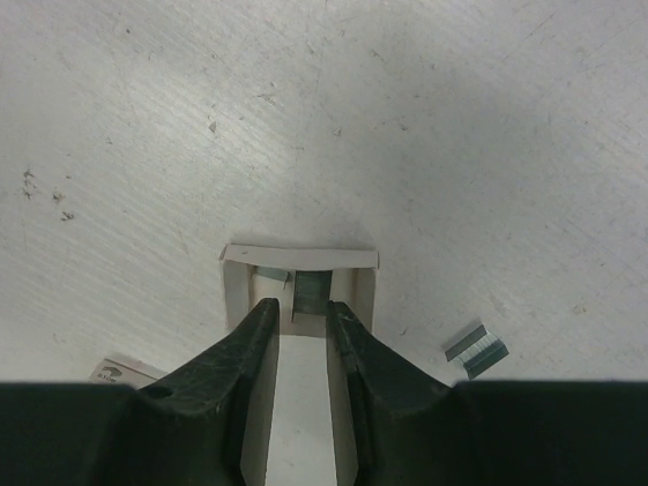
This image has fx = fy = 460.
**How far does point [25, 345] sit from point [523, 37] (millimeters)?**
217 mm.

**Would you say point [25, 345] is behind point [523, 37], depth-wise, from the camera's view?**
Yes.

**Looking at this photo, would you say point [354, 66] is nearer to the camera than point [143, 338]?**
Yes.

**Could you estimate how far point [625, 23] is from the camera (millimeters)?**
126 mm.

